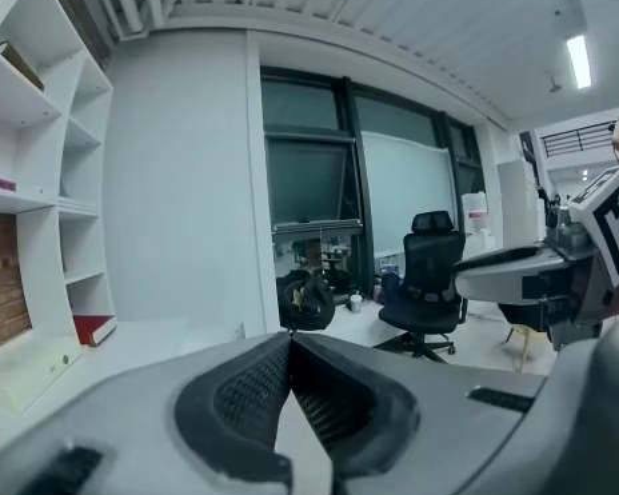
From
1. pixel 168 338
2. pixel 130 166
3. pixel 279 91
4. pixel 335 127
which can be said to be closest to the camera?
pixel 168 338

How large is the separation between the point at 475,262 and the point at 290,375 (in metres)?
0.236

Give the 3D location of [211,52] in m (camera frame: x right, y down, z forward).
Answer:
(-0.674, -1.407, 0.976)

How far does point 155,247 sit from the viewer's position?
0.962 meters

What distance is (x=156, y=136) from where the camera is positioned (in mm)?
911

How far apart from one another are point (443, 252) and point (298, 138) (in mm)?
1546

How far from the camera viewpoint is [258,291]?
4.004 feet

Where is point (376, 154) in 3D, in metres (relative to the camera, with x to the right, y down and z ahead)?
(0.716, -0.960, 1.941)

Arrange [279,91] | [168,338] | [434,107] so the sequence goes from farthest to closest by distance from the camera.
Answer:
[434,107]
[279,91]
[168,338]

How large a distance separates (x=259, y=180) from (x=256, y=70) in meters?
0.869

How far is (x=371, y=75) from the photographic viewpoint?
67.11 inches

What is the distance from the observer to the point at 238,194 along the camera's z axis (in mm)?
1138

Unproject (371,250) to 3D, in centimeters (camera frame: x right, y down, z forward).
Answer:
(57.5, 2.7, 185.0)

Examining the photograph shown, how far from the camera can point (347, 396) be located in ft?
0.212

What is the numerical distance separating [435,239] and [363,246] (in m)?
0.638

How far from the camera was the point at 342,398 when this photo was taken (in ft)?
0.220

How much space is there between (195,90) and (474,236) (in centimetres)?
291.3

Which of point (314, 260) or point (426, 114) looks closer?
point (314, 260)

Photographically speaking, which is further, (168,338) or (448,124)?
(448,124)

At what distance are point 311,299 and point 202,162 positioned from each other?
1157 millimetres

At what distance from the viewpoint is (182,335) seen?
640 mm

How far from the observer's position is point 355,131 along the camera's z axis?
1.734m
